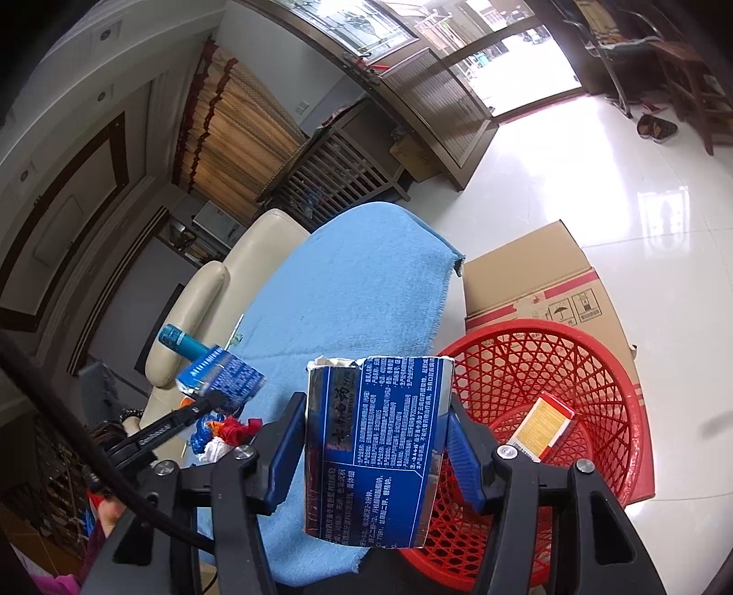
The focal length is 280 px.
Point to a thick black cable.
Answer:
[69, 426]

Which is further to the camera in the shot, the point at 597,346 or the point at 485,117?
the point at 485,117

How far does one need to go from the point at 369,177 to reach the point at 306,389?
2.081 metres

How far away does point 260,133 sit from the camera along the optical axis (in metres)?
2.525

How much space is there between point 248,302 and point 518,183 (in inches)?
56.72

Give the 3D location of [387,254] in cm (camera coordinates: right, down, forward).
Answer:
(2.4, -9.7, 39.3)

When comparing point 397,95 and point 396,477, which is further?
point 397,95

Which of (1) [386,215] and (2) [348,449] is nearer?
(2) [348,449]

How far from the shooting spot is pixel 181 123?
96.06 inches

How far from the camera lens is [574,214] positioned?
2.854 ft

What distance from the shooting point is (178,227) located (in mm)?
3866

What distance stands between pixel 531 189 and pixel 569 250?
3.466ft

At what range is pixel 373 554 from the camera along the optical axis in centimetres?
19.9

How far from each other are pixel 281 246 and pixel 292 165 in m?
1.466

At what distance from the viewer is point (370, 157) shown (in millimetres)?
1860

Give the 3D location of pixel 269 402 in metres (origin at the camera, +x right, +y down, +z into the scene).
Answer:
(-0.160, 0.125, 0.412)

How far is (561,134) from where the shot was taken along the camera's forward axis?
113.2 cm

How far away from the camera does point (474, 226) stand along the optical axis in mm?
1304
